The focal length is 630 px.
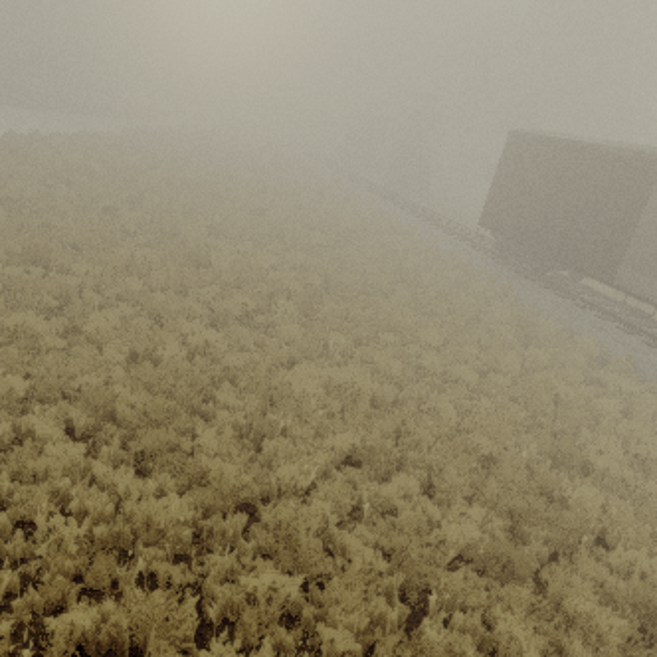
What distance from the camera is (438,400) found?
38.0ft

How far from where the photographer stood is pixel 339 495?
8.09 metres

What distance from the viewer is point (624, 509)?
1006 cm

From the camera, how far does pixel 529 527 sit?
907 cm

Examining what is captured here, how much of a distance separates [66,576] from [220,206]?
69.5 feet

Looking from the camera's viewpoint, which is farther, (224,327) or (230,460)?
(224,327)

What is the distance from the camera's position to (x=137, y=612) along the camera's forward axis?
554cm

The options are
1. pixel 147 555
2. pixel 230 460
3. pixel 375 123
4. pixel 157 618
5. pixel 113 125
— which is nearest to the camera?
pixel 157 618

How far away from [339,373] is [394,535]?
14.0 feet

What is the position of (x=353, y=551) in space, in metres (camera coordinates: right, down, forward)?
(0.23, 2.43, 6.99)

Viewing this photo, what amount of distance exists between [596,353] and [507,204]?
28.6 feet

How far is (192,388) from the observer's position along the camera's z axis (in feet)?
30.6

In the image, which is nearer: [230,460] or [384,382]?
[230,460]

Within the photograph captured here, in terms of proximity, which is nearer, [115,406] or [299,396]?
[115,406]

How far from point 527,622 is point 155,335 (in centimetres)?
721

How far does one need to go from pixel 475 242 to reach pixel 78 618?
2552 centimetres

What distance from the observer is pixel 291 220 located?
25923mm

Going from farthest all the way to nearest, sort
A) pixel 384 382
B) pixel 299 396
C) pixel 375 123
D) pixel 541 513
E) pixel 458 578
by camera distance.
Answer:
pixel 375 123, pixel 384 382, pixel 299 396, pixel 541 513, pixel 458 578

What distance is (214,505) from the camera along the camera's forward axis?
7.34 meters

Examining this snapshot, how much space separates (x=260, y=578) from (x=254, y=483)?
162 cm

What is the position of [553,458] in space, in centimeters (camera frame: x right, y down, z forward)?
(366, 218, 1126)
